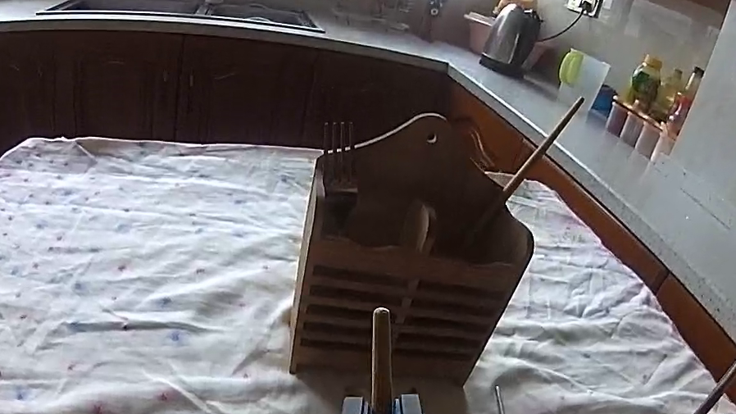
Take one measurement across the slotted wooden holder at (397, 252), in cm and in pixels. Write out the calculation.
True span: about 18.9 cm
Edge pixels: (407, 374), (423, 115)
Span in the image = sqrt((423 - 407)^2 + (374 - 115)^2) = 259 px
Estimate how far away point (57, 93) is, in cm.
107.6
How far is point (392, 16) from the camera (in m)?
1.56
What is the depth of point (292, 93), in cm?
127.3
